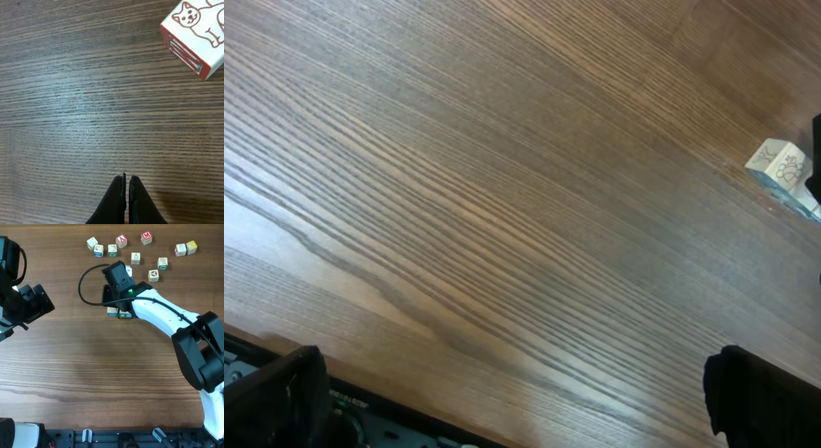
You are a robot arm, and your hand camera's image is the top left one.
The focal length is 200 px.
sensor-to-spot at (12, 103) distance: 0.157 meters
real distance the spot at (103, 100) to the cat-picture cube @ (213, 31): 0.074 meters
distance camera to the cat-picture cube @ (213, 31): 0.079 meters
distance from camera to the spot at (103, 100): 0.130 meters
Distance (the spot at (12, 103), the spot at (207, 126)): 0.137 meters
the spot at (203, 119) depth from viewpoint: 0.109 meters
foreground pick, the spot at (3, 175) vs the spot at (207, 126): The spot at (207, 126)
the spot at (185, 58) to the spot at (174, 144) dist: 0.048 meters
